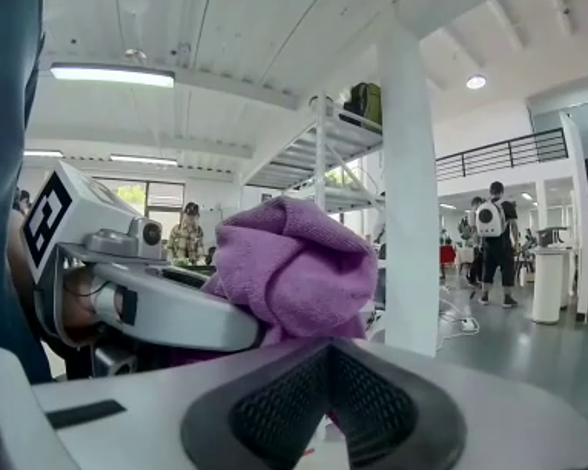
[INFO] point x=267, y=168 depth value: 2.16 meters.
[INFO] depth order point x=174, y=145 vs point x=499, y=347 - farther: Point x=174, y=145.
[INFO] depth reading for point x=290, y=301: 0.12 meters.
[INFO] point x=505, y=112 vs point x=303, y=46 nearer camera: Point x=303, y=46.
